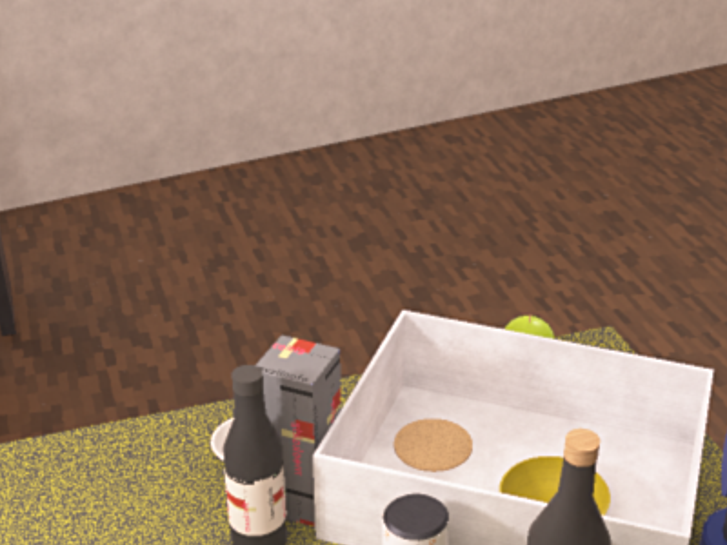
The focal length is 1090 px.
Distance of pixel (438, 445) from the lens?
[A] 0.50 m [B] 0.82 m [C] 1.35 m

[C] 1.35 m

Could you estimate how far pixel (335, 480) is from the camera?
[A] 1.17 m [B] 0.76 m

[A] 1.17 m

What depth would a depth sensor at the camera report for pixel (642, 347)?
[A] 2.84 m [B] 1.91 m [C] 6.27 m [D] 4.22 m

[A] 2.84 m

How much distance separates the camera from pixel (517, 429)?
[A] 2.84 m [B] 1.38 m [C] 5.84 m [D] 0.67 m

[B] 1.38 m

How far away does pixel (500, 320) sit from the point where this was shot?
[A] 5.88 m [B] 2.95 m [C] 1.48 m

[B] 2.95 m

